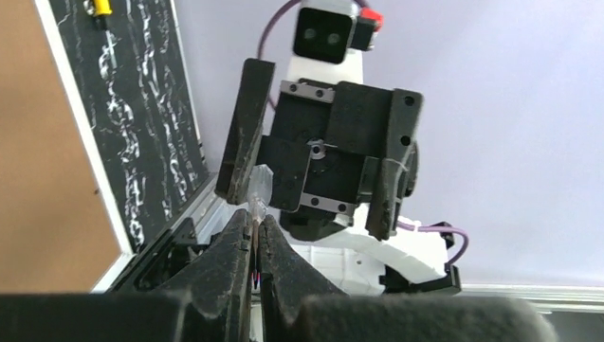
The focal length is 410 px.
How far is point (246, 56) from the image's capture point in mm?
797

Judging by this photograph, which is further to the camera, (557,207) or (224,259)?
(557,207)

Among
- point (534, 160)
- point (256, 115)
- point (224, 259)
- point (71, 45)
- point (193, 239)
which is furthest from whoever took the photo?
point (534, 160)

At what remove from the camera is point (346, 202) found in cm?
30.6

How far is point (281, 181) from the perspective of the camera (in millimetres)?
293

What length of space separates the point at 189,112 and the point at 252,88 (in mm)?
518

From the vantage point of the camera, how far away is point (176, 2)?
2.541 ft

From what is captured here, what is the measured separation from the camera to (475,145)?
817 mm

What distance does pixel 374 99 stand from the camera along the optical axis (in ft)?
0.982

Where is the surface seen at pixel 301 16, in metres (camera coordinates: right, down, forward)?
(-0.001, -0.113, 0.300)

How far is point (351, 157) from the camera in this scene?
305 mm

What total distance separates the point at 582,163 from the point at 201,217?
2.371ft

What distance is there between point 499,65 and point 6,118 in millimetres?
748

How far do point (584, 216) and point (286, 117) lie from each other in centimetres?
79.4

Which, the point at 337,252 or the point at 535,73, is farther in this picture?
the point at 535,73

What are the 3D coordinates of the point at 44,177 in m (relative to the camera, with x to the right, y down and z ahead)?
(-0.248, 0.006, 0.370)

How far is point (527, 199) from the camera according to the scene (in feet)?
2.800

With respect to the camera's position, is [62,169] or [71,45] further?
[71,45]

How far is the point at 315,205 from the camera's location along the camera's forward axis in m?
0.301

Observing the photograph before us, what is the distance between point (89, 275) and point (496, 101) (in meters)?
0.722

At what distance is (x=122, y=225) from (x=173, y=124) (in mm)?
254

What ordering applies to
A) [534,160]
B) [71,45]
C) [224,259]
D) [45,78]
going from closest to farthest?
[224,259], [45,78], [71,45], [534,160]

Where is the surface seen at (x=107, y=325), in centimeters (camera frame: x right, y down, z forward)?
(-1.5, 1.2, 3.1)
